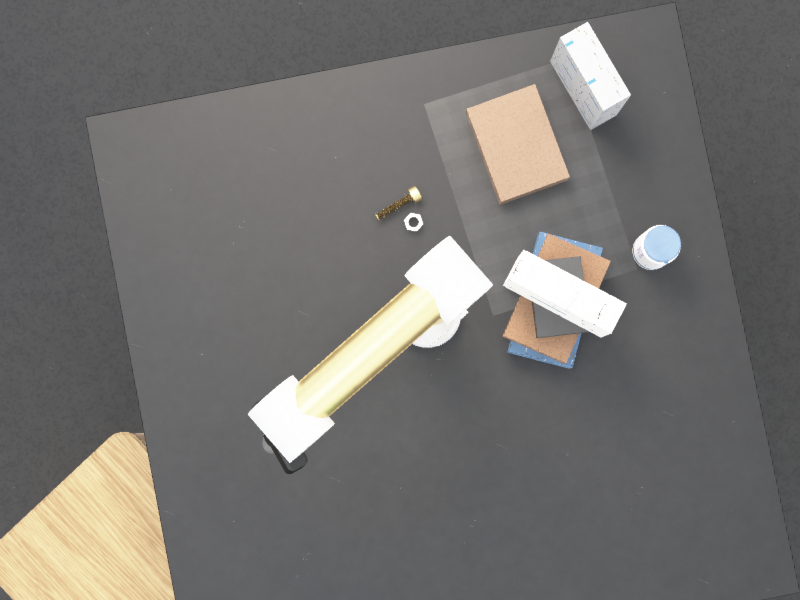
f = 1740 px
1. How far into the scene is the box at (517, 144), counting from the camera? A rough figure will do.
about 3.3 metres
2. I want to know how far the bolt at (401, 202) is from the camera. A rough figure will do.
about 3.3 metres
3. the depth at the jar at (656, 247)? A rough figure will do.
about 3.2 metres
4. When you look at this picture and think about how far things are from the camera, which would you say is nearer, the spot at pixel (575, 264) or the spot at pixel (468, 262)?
the spot at pixel (468, 262)
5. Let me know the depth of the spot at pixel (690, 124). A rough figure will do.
about 3.4 metres
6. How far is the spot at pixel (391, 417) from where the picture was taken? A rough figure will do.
about 3.3 metres
